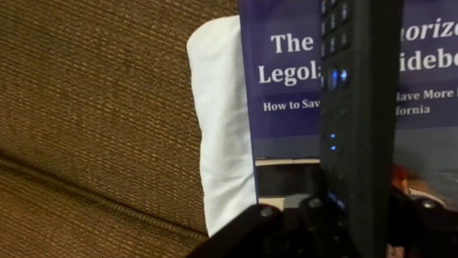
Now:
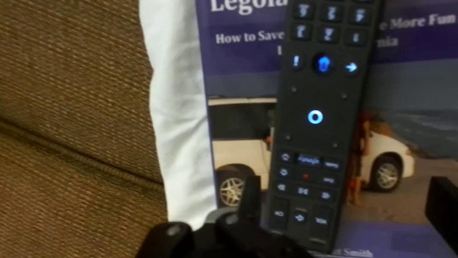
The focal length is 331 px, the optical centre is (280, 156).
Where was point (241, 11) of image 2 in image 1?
[287, 83]
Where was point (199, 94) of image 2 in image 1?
[246, 154]
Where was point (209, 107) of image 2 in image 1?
[256, 166]
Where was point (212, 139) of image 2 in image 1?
[258, 195]
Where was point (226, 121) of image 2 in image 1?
[272, 179]
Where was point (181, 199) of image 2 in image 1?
hidden
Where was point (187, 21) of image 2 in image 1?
[237, 91]
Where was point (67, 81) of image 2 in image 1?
[112, 138]
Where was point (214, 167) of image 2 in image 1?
hidden
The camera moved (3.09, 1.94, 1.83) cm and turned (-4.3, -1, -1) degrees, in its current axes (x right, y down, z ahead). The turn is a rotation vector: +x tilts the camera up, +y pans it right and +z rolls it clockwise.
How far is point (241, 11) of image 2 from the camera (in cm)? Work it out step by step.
Same point in image 1: (287, 83)
Lens distortion: small
Corrected for the turn = (287, 83) rotated by (4.3, 1, 1) degrees = (294, 57)
Shift in x = 294 - 241 = 53 px
Pixels from centre = 294 - 280 = 14 px
Depth = (focal length * move right - pixels from centre * move ahead) / shift = (331 * 3.09 - 14 * 1.83) / 53 = (1022.79 - 25.62) / 53 = 997.17 / 53 = 18.8 cm
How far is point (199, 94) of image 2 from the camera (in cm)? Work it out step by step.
Same point in image 1: (246, 154)
Lens distortion: small
Corrected for the turn = (246, 154) rotated by (4.3, 1, 1) degrees = (252, 129)
Shift in x = 252 - 199 = 53 px
Pixels from centre = 252 - 280 = -28 px
Depth = (focal length * move right - pixels from centre * move ahead) / shift = (331 * 3.09 - (-28) * 1.83) / 53 = (1022.79 - (-51.24)) / 53 = 1074.03 / 53 = 20.3 cm
